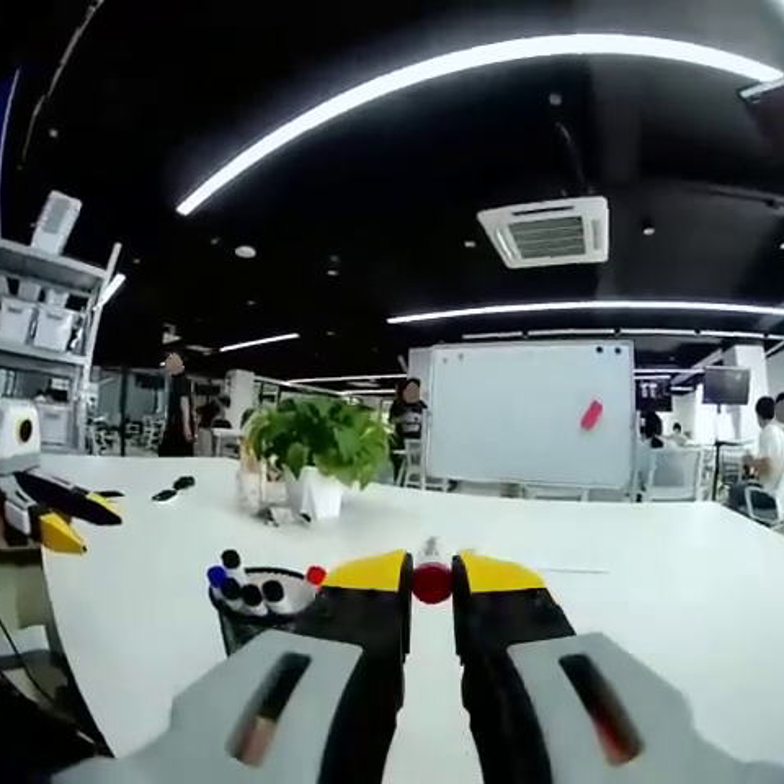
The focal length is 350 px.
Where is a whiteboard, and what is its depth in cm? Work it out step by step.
Pixel: (508, 404)
Edges: (530, 343), (530, 482)
Apparent span = 482 − 343 = 139 px
Actual span ≈ 58.2 cm
Depth = focal length × actual span ÷ apparent span = 350 × 58.2 ÷ 139 = 146.5 cm
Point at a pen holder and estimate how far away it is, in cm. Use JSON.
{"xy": [239, 628], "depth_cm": 16.8}
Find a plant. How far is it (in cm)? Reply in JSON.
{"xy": [340, 436], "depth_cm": 72.6}
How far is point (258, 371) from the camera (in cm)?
536.2
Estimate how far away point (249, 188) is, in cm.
211.4
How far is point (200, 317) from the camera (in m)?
4.48
